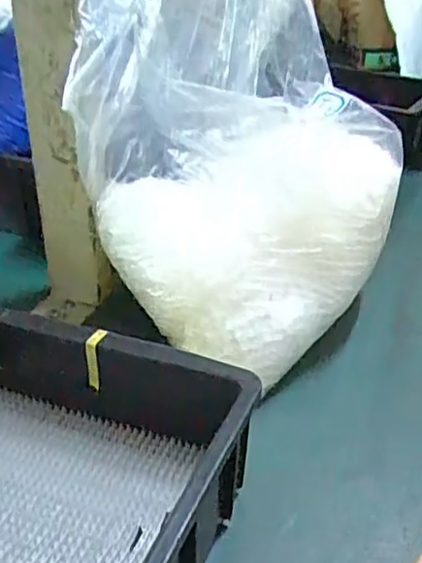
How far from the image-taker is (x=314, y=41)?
0.50 m

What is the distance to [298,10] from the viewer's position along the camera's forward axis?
0.50 m

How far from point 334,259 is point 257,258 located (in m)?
0.06

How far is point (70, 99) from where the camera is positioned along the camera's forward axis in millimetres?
395

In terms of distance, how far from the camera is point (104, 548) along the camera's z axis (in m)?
0.31

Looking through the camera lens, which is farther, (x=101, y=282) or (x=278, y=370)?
(x=101, y=282)

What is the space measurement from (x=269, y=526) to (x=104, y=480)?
9.9 cm

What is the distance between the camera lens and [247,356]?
0.44m

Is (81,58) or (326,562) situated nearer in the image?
(326,562)

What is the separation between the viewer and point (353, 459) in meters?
0.42

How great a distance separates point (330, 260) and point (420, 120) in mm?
502

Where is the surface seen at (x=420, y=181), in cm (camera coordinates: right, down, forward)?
(30.0, -14.2, 91.9)

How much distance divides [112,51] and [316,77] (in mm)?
177

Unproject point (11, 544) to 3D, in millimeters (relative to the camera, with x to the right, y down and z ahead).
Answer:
(-99, 130, 312)

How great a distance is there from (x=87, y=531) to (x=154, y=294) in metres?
0.19

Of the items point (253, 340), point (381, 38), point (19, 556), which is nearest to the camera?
point (19, 556)

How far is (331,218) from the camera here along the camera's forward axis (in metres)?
0.46

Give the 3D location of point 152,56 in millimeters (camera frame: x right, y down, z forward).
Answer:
(-43, -166, 500)

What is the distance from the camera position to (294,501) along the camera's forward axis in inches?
14.91

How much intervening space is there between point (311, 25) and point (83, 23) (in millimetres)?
190

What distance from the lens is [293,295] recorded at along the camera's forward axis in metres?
0.45

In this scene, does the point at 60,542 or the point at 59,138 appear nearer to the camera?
the point at 60,542

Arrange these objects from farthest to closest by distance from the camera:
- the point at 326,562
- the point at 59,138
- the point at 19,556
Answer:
the point at 59,138 > the point at 326,562 > the point at 19,556
